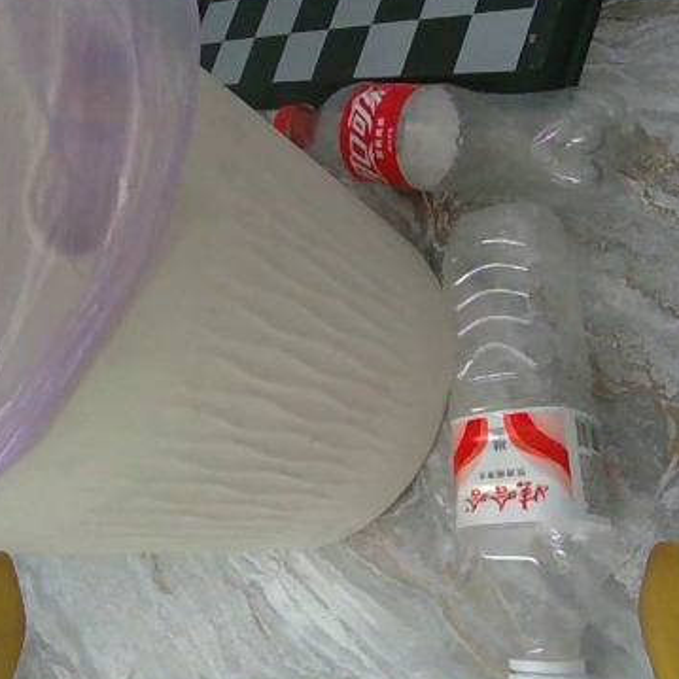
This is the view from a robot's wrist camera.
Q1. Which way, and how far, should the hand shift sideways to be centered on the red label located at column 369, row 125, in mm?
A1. 27 millimetres right or so.

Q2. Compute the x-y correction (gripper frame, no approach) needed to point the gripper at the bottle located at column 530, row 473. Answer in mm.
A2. You'd move 86 millimetres right and 124 millimetres down.

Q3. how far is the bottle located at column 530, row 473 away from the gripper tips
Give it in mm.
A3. 236 millimetres from the fingertips.

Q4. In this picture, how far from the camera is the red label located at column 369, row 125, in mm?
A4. Depth: 435 millimetres.

